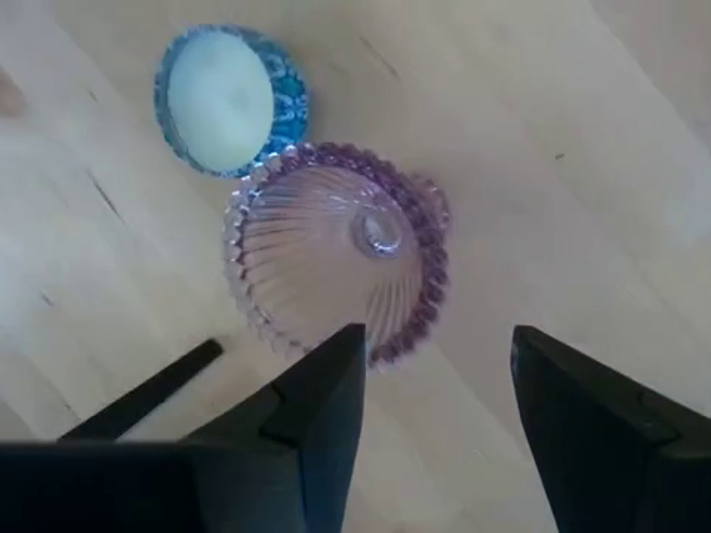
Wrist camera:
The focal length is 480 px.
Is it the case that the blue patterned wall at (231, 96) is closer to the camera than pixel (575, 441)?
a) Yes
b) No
b) No
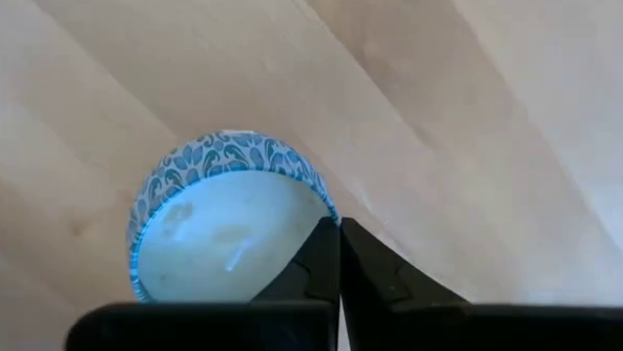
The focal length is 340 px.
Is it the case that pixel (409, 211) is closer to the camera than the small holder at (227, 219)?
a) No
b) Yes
a) No
